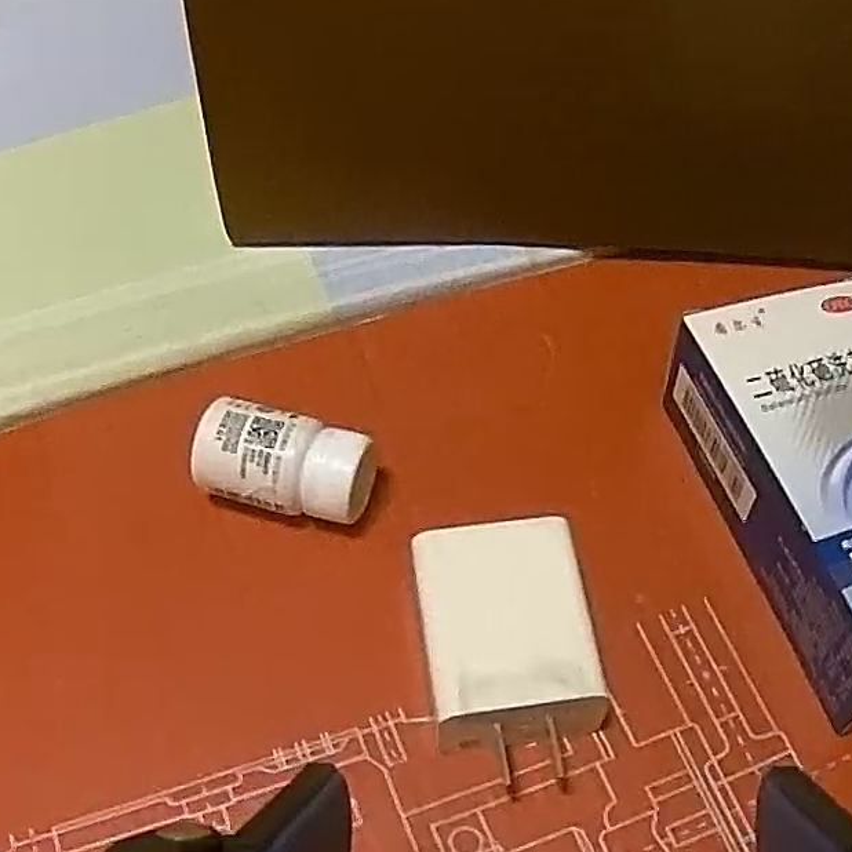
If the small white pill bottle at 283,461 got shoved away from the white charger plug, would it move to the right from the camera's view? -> no
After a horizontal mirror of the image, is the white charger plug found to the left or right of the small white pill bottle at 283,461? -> left
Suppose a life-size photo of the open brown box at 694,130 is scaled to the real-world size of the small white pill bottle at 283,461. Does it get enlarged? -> no
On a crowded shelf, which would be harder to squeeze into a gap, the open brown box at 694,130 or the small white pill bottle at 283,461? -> the open brown box
